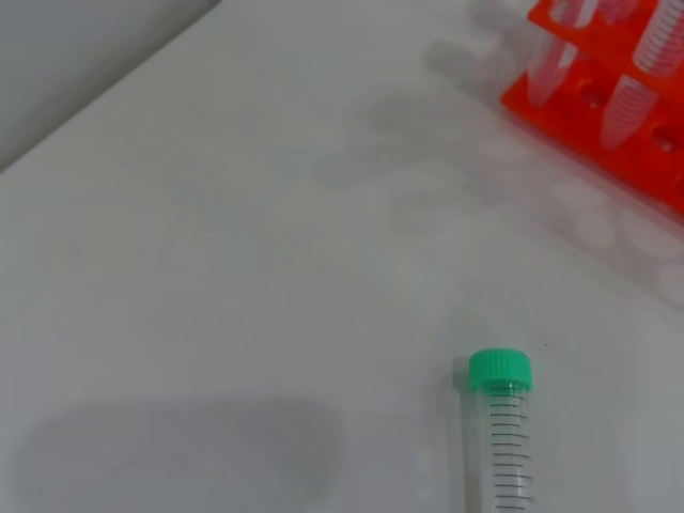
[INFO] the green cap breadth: 12 mm
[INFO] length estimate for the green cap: 20 mm
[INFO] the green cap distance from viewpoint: 222 mm
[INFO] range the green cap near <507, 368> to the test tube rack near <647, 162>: 121 mm
